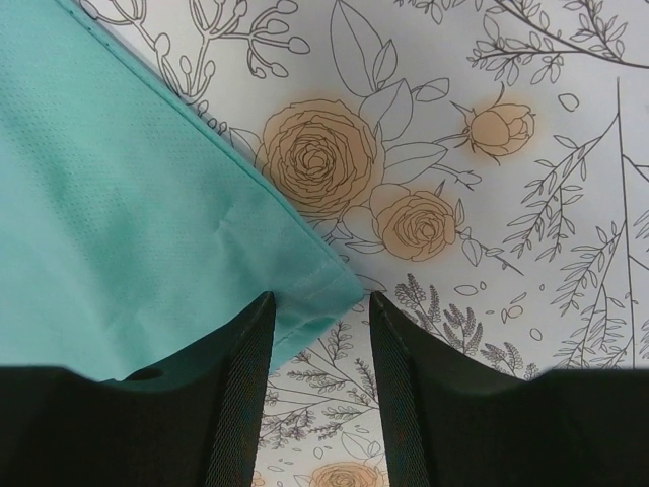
Work out how far the surface at (x=303, y=158) is from the camera's viewpoint. [cm] Round it. Leave out the unit.

13

What depth would a depth sensor at the camera report for the surface at (x=286, y=107), in cm? Round it. Leave out the unit.

12

Tell me the distance from the viewpoint to the surface at (x=556, y=87). [cm] Round it. Leave out the unit.

11

